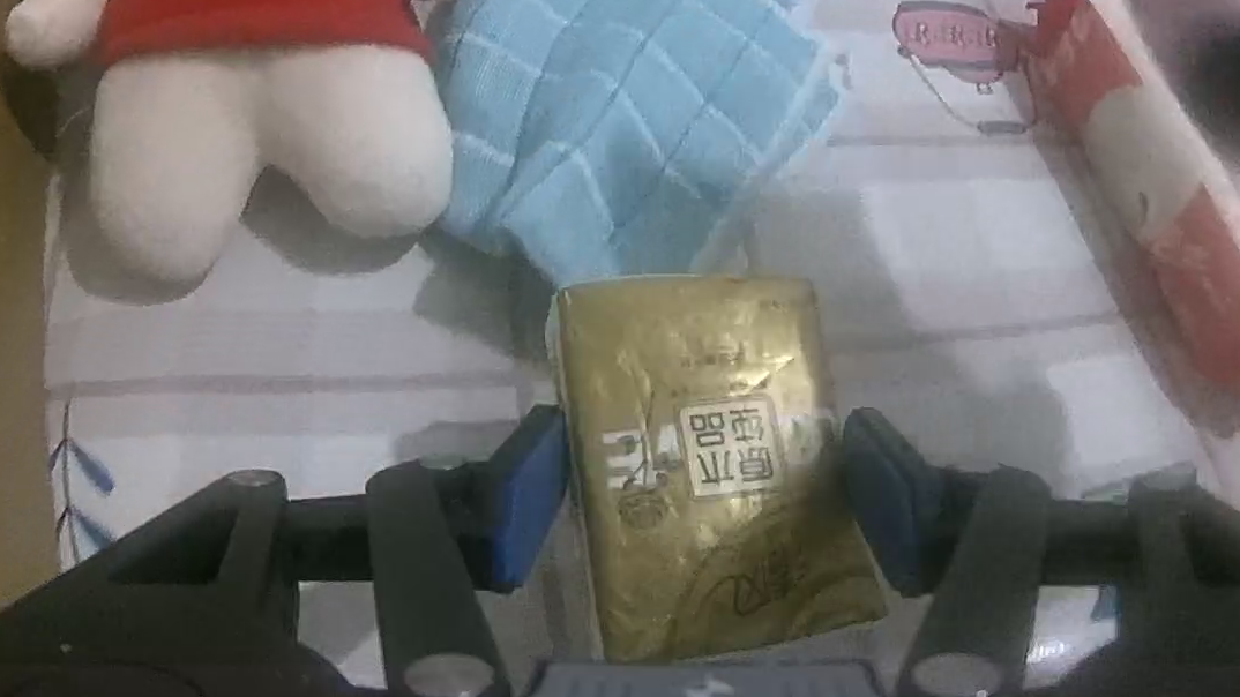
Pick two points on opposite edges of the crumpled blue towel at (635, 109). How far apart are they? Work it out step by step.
Physical span ≈ 12.2 cm
Edge pixels: (440, 65), (806, 149)
Span in the image = √((806 - 440)² + (149 - 65)²) = 376 px
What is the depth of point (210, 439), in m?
0.195
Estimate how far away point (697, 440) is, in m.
0.151
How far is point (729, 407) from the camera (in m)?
0.154
